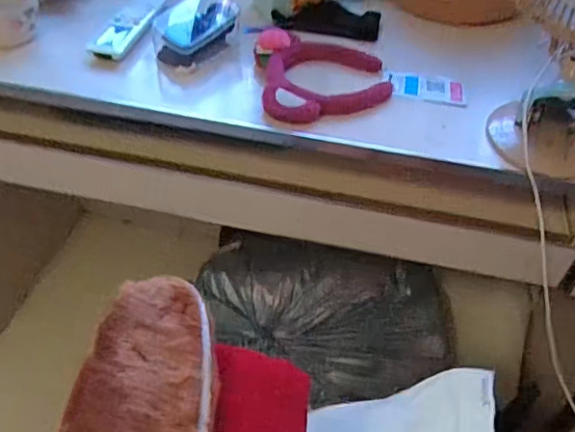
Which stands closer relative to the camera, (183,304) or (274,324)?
(183,304)

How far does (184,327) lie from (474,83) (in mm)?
570

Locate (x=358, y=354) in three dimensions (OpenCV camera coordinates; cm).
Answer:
(13.8, 26.7, 104.4)

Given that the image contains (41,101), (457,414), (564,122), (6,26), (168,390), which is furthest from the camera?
(41,101)

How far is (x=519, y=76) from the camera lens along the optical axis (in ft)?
2.262

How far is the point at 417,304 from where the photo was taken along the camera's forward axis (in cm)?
106.5

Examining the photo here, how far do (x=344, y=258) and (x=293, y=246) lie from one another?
0.102 metres

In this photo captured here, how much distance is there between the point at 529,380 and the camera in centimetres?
109.9

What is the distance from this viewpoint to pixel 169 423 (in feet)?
0.888

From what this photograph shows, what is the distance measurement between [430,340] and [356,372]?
159 millimetres

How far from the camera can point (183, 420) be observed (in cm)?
27.0

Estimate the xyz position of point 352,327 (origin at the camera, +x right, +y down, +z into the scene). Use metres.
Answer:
(0.127, 0.215, 1.044)

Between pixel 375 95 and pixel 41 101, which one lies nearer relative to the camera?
pixel 375 95

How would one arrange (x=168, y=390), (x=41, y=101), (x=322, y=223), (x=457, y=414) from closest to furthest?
(x=168, y=390), (x=457, y=414), (x=41, y=101), (x=322, y=223)

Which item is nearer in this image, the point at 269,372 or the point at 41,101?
the point at 269,372

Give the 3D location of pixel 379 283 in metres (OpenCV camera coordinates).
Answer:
(0.181, 0.133, 1.056)

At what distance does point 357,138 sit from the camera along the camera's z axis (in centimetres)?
65.7

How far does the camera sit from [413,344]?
1059 mm

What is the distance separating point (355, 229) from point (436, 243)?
0.172 m

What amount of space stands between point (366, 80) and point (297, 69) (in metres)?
0.093

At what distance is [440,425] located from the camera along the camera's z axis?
1.369 ft

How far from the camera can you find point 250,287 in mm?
1036

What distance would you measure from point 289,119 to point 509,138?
0.848 ft
